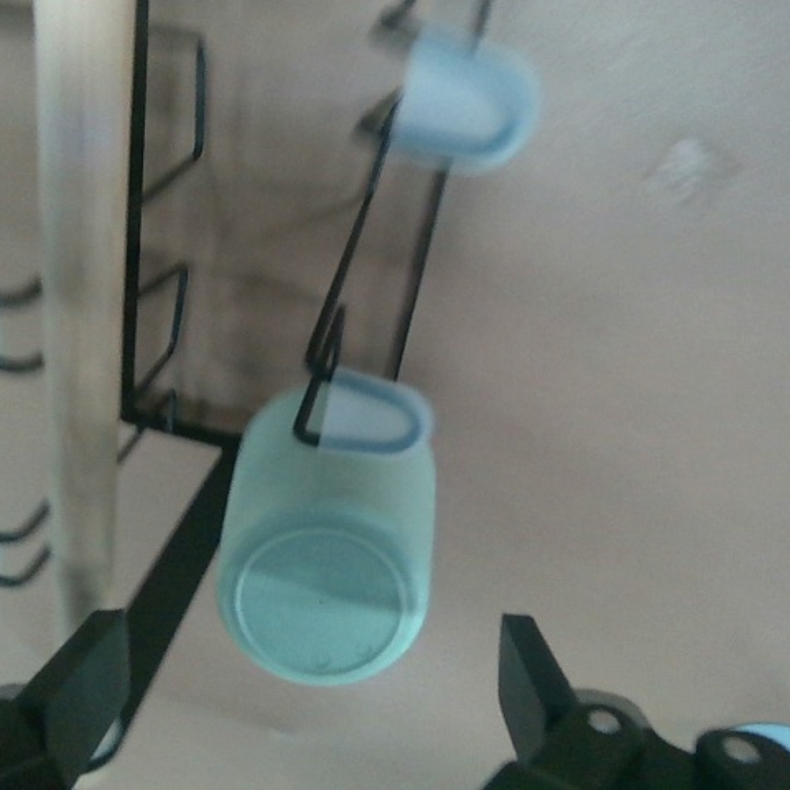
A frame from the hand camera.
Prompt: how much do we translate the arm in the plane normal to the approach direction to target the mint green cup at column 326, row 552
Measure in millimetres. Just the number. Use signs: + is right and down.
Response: [1, -15]

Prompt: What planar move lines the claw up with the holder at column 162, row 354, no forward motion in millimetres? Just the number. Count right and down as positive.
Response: [-86, -63]

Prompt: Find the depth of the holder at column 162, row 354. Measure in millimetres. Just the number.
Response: 311

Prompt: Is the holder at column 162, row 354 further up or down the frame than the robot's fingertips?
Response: up

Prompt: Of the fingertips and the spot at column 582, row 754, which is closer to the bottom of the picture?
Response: the spot at column 582, row 754

